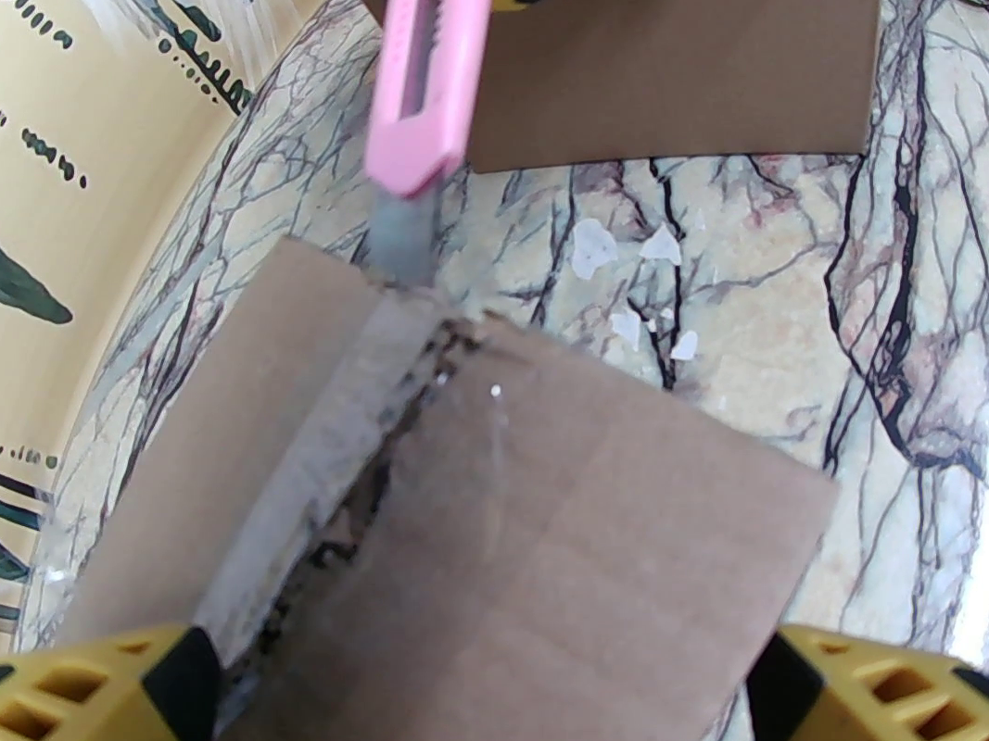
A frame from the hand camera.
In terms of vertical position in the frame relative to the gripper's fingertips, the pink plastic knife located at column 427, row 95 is further up.
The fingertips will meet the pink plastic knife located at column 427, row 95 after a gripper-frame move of 0.3 centimetres left, 7.8 centimetres up and 7.2 centimetres forward.
